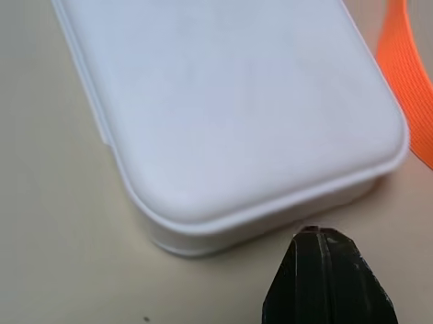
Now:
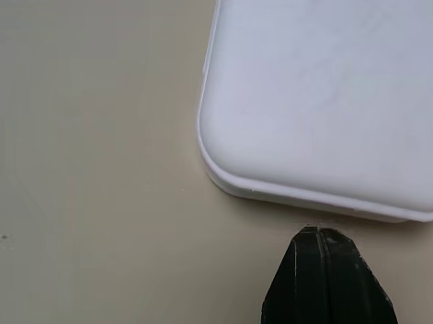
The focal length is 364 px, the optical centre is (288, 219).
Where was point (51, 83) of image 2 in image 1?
out of view
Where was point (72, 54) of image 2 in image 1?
out of view
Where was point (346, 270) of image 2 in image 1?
on the gripper
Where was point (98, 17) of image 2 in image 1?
out of view
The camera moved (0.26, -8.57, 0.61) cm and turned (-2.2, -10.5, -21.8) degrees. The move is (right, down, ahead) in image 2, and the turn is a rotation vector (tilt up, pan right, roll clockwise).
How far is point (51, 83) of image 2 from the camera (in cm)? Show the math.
Same point in image 1: out of view, so can't triangulate
Depth by eye ≈ 11.9 cm
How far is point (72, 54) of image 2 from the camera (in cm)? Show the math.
Same point in image 1: out of view, so can't triangulate
Depth by eye ≈ 12.2 cm
